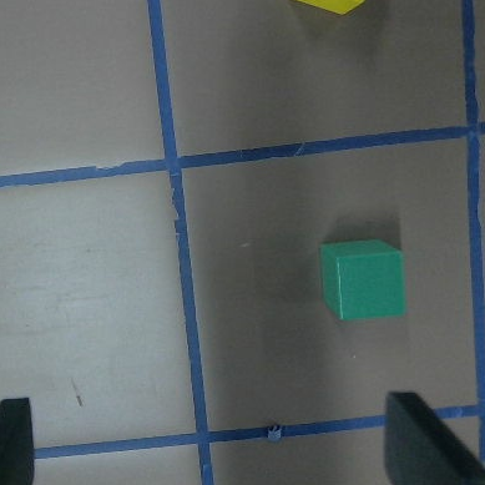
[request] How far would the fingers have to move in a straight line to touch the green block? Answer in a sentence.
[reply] The green block is located 296 mm from the end effector's fingertips.
